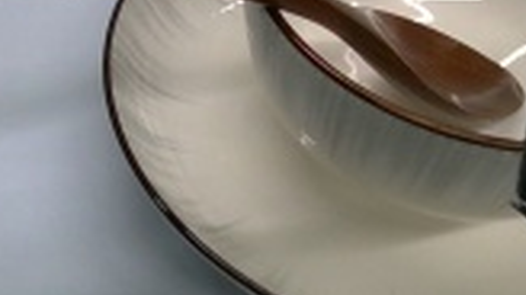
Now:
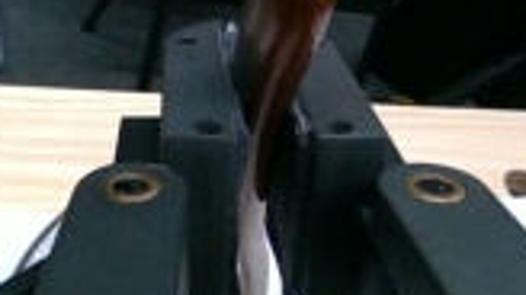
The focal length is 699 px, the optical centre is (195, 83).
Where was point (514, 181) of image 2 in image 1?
out of view
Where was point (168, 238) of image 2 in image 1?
on the gripper
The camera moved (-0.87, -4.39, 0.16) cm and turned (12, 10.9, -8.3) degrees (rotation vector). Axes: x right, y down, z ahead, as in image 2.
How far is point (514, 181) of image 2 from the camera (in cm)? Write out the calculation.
Match in image 1: out of view, so can't triangulate
Depth ≈ 42.6 cm
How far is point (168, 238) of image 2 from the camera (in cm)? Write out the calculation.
Match in image 1: it moves with the camera, so can't triangulate
Depth ≈ 6.7 cm
